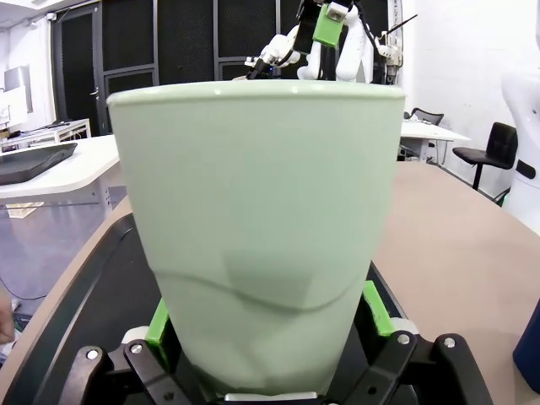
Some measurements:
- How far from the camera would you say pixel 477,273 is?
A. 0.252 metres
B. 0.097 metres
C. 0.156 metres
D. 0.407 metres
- A
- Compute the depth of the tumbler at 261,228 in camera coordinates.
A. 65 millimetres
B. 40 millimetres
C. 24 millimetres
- A
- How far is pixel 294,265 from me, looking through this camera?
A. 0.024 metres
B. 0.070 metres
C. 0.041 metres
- B
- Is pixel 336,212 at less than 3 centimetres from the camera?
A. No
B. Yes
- A
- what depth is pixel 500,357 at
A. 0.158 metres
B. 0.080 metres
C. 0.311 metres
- A
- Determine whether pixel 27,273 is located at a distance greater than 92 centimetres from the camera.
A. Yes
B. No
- A
